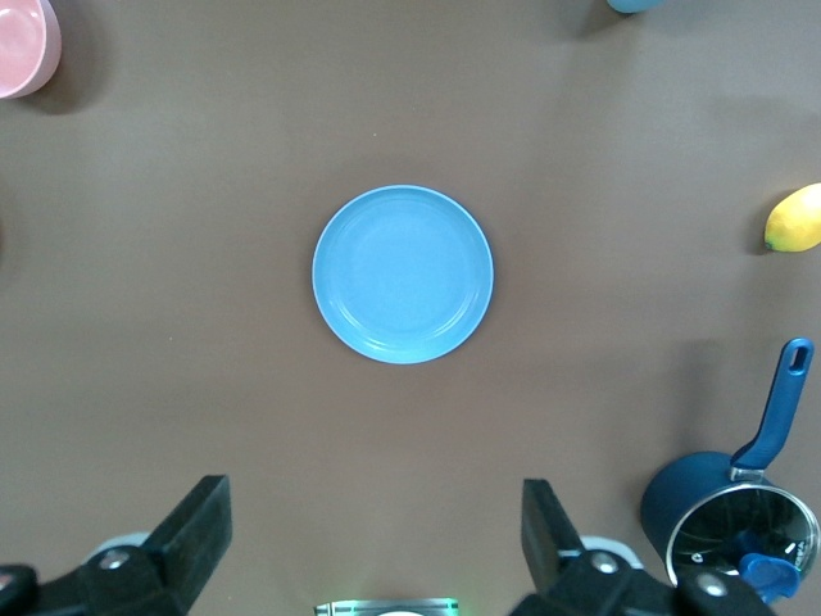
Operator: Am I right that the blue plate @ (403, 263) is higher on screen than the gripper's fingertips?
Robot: yes
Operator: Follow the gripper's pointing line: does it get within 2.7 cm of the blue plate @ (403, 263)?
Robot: no
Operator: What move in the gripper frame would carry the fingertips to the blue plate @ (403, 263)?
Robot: right: 0.3 cm / up: 6.5 cm / forward: 40.8 cm
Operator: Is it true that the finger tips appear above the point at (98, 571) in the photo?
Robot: yes
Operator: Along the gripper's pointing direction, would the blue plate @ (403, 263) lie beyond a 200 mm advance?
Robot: yes
